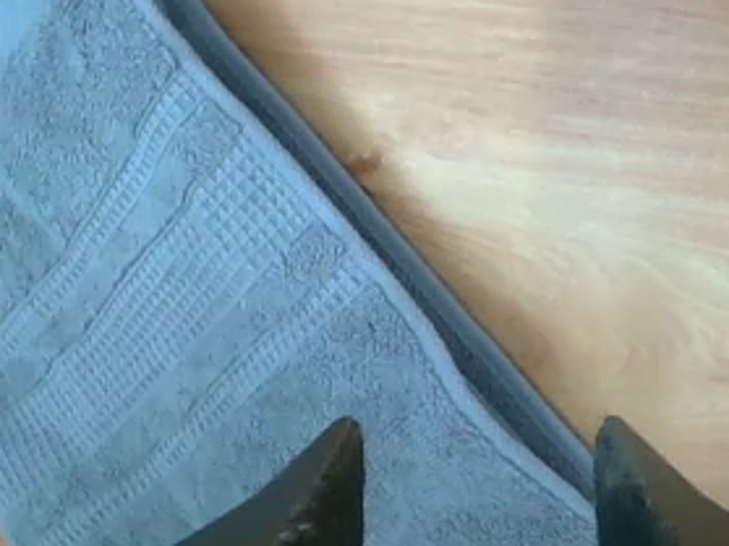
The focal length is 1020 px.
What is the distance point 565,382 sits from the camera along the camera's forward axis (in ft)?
0.834

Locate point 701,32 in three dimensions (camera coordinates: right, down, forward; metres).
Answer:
(0.073, -0.052, 0.213)

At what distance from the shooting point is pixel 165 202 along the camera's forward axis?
28.9 cm

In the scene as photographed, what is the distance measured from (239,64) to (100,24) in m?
0.043

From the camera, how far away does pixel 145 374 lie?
30.9cm

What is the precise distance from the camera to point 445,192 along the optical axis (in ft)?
0.849

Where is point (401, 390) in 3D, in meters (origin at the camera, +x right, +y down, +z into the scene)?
(0.010, 0.030, 0.260)

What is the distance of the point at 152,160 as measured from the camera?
0.945 ft

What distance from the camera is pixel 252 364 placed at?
0.285 meters

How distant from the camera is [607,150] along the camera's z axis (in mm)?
231

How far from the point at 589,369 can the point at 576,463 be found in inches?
0.93

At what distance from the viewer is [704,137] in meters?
0.218

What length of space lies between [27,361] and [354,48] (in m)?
0.151

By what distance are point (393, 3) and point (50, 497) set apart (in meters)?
0.204

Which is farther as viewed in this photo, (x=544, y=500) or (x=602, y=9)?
(x=544, y=500)

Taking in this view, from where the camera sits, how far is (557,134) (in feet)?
0.780

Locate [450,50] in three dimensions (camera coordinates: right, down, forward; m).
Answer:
(0.021, -0.054, 0.248)

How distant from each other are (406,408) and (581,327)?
5.0 cm

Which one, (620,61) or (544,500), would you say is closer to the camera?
(620,61)

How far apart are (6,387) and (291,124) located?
14.3 cm
